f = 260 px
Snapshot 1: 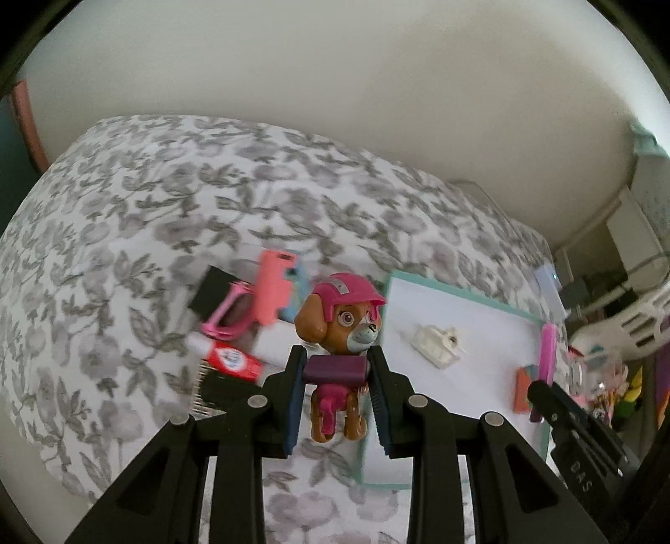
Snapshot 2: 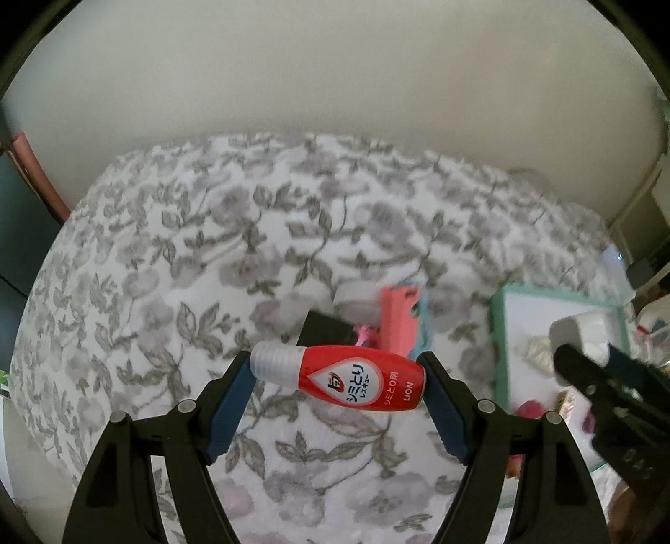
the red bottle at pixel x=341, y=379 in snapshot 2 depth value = 9.9 centimetres
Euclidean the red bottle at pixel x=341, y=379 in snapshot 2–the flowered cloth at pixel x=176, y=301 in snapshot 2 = 24.4 centimetres
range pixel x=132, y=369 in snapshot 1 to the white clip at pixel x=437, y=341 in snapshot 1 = 33.2 centimetres
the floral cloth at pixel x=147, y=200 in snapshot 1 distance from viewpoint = 29.9 centimetres
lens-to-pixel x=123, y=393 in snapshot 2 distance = 20.4 centimetres
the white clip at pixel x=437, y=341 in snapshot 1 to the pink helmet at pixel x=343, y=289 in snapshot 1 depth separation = 13.2 centimetres
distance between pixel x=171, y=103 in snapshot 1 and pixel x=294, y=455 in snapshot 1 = 72.3 centimetres
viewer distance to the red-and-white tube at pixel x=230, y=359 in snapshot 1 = 21.1 centimetres
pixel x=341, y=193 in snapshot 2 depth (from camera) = 32.8 centimetres
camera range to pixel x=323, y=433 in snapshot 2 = 20.1 centimetres
